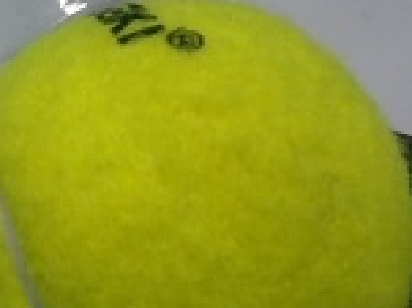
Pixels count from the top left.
From the camera's viewpoint, the farther of the spot at (399,61) and the spot at (380,279) is the spot at (399,61).
From the viewpoint of this photo, the spot at (279,134) is 7 centimeters away.
The camera is separated from the spot at (410,251) by 8 centimeters.
The distance between the lens and the spot at (96,134) is 6 centimeters.
The spot at (127,23) has a depth from the camera of 7 centimeters.
The range from the camera to the spot at (66,140) is 6 centimeters.
